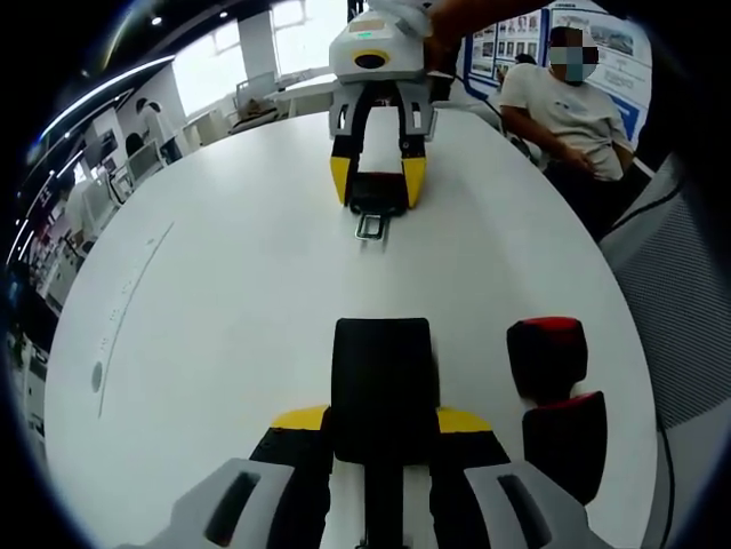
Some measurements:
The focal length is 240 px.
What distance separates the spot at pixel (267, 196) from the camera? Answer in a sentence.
Seen from the camera, the spot at pixel (267, 196) lies at a depth of 259 mm.
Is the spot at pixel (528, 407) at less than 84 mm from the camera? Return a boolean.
False
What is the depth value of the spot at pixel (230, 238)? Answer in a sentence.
Along the camera's viewing axis, the spot at pixel (230, 238) is 219 mm out.
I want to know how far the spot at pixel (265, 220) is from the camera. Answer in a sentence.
The spot at pixel (265, 220) has a depth from the camera of 230 mm.
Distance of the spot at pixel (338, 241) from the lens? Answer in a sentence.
The spot at pixel (338, 241) sits 202 mm from the camera.
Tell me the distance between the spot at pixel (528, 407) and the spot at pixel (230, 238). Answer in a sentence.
The vector from the spot at pixel (528, 407) to the spot at pixel (230, 238) has a length of 301 mm.
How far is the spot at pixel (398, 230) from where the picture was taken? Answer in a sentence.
Seen from the camera, the spot at pixel (398, 230) lies at a depth of 206 mm.
